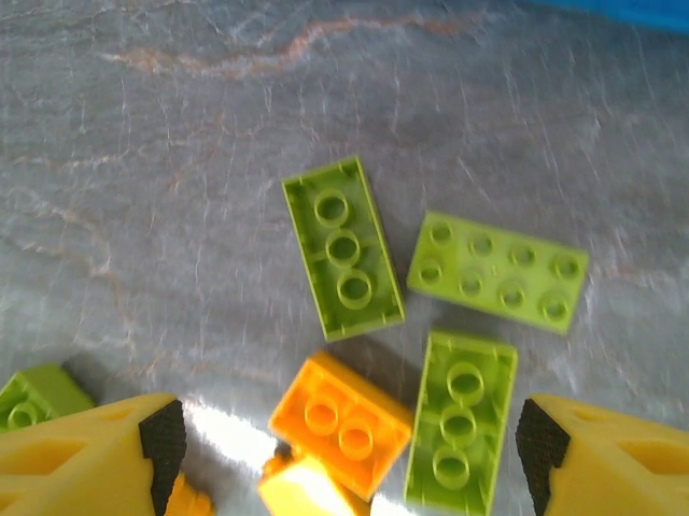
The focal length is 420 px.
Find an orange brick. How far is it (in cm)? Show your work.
Pixel: (336, 416)
Edge pixels: (290, 389), (394, 459)
Apparent span = √((394 − 290)² + (459 − 389)²) = 125 px
Real span ≈ 4.7 cm
Distance = focal length × real span / apparent span = 420 × 4.7 / 125 = 15.8 cm
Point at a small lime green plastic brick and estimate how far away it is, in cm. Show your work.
Pixel: (463, 409)
Edge pixels: (415, 416), (504, 432)
Apparent span = √((504 − 415)² + (432 − 416)²) = 90 px
Real span ≈ 3.2 cm
Distance = focal length × real span / apparent span = 420 × 3.2 / 90 = 14.9 cm
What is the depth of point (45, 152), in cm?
20.6
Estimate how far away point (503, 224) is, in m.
0.172
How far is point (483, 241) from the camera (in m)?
0.164
